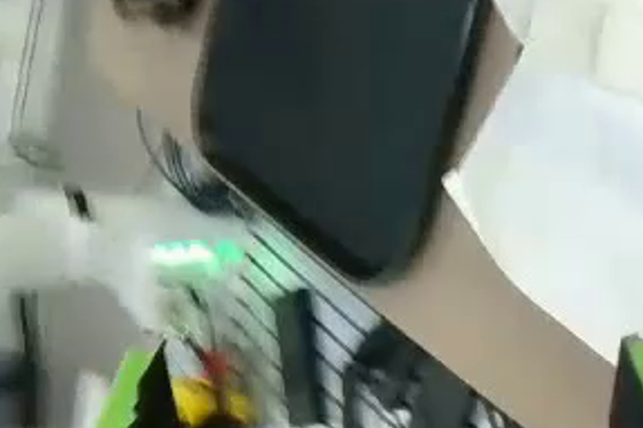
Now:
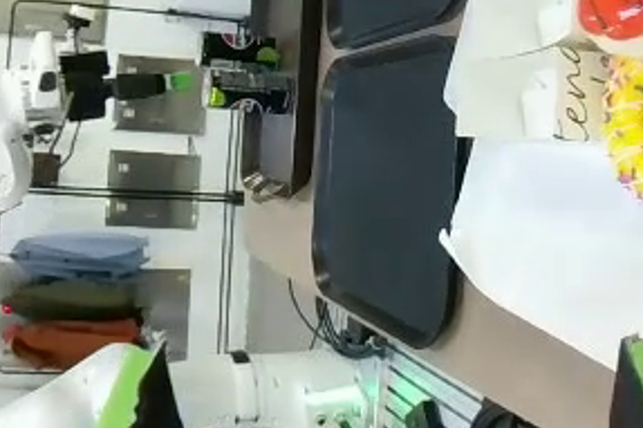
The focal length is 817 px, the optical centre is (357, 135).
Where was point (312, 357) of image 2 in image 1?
[159, 207]
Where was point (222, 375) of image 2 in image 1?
[54, 225]
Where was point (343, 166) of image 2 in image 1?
[256, 19]
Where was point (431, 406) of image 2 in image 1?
[306, 295]
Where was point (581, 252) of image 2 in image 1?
out of view
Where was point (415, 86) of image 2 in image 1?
out of view
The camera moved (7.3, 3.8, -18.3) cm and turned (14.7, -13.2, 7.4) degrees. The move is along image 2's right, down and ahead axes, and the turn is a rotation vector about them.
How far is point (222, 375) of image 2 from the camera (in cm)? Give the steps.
Match in image 1: (54, 225)
Lens distortion: too large to triangulate
Depth ≈ 110.6 cm
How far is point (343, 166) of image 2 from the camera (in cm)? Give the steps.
Match in image 1: (256, 19)
Lens distortion: small
Corrected for the turn = (256, 19) rotated by (-14.7, 13.2, -7.4) degrees = (445, 232)
Parallax in x = 445 − 343 = 102 px
Pixels from centre = 445 − 357 = 88 px
Depth = (focal length × move right − pixels from centre × move ahead) ÷ parallax = (817 × 7.3 − 88 × (-18.3)) ÷ 102 = (5964.1 − (-1610.4)) ÷ 102 = 7574.5 ÷ 102 = 74.3 cm
